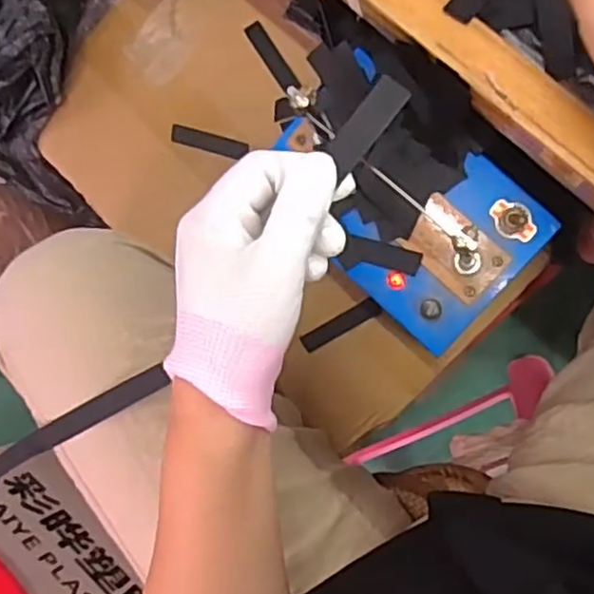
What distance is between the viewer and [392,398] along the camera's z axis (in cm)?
57.4

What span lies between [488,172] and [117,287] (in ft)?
0.830

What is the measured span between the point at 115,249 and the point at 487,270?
0.246 metres

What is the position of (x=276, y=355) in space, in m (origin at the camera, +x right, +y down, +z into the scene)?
(-0.008, 0.027, 0.314)

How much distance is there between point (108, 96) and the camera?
0.629 m

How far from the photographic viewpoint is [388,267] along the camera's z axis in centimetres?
45.3

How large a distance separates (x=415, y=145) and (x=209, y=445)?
23.6cm

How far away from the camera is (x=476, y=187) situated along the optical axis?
443 mm

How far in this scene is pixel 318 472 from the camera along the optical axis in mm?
493

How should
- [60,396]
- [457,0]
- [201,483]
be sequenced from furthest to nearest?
[60,396], [457,0], [201,483]

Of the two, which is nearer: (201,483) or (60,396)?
(201,483)

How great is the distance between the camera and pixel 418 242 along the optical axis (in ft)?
1.467

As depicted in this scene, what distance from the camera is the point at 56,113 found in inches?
24.92

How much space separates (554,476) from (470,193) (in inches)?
8.04

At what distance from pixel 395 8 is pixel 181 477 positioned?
26.4 cm

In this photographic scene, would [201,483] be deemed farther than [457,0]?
No

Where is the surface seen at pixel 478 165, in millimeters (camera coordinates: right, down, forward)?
(116, -82, 442)

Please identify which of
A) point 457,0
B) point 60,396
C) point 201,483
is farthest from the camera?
point 60,396

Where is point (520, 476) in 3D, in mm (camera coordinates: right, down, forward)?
(166, 133, 505)

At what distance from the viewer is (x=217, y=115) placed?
0.612 meters

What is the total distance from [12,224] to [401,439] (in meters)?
0.577

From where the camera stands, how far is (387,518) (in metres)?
0.516
